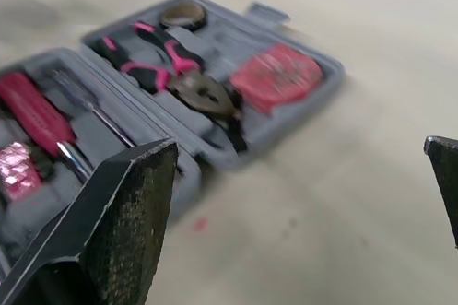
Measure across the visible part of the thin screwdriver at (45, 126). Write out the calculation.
Actual span: about 2.2 cm
Endpoints: (32, 139), (59, 114)
Span in the image = sqrt((59 - 32)^2 + (139 - 114)^2) = 37 px
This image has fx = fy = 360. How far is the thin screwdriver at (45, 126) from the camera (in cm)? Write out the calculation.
Depth = focal length * actual span / span in the image = 360 * 2.2 / 37 = 21.4 cm
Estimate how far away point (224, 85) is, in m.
0.250
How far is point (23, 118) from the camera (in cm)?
23.4
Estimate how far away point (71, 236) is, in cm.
5.7
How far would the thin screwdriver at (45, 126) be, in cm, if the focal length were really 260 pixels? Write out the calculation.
Depth = focal length * actual span / span in the image = 260 * 2.2 / 37 = 15.5 cm
